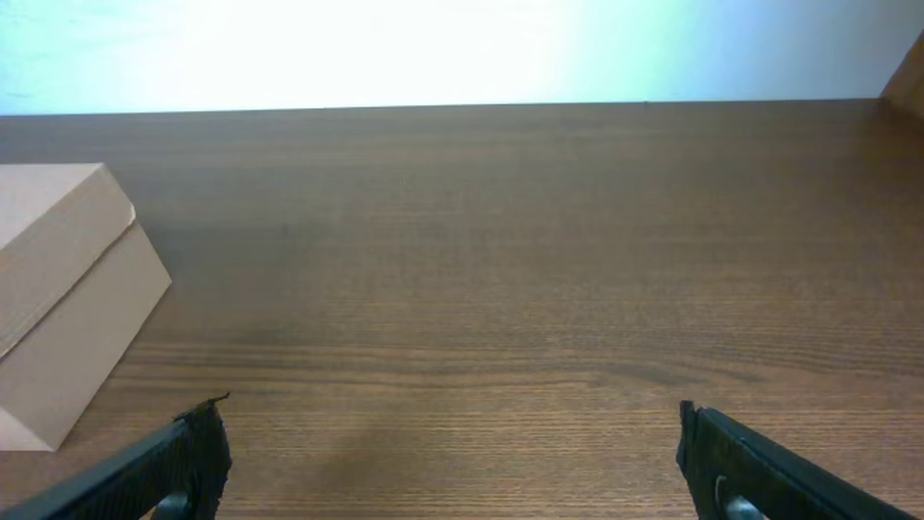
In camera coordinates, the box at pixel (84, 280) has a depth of 26.4 centimeters.
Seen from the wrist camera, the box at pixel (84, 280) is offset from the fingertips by 21.3 centimeters left.
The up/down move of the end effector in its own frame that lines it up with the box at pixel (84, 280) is 5.0 centimeters down.
